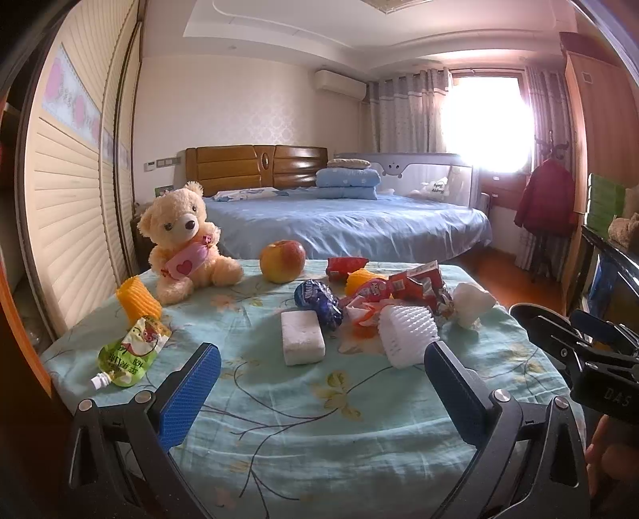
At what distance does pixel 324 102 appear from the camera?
2.671 m

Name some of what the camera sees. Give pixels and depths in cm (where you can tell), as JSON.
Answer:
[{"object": "teddy bear", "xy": [186, 240], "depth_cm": 36.3}, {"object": "yellow foam net", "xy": [138, 302]}, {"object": "blue wrapper", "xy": [318, 302], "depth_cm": 33.5}, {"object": "teal floral cloth", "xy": [320, 399], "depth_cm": 21.7}, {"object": "apple", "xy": [282, 262], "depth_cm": 44.2}, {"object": "green drink pouch", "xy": [130, 351], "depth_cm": 21.9}]

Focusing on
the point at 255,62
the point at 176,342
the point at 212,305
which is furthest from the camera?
the point at 255,62

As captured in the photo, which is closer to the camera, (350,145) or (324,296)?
(324,296)

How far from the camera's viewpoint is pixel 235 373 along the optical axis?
9.55 inches

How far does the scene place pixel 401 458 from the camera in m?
0.151

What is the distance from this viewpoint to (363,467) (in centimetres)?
14.8

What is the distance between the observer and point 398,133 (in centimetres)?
274.9

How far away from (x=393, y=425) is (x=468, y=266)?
1.640 m

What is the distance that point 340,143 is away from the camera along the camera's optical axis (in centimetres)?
300.3

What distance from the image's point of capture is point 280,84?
2.258 m

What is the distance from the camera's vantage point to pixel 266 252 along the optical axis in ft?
1.491

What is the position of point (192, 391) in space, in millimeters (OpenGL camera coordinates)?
(-49, -45, -75)

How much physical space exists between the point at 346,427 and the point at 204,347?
155 mm

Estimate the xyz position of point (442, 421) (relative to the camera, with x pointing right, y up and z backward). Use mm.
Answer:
(108, -138, -179)

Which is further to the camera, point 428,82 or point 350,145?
point 350,145

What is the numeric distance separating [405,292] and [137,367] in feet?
1.172

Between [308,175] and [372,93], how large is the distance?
1.626 m
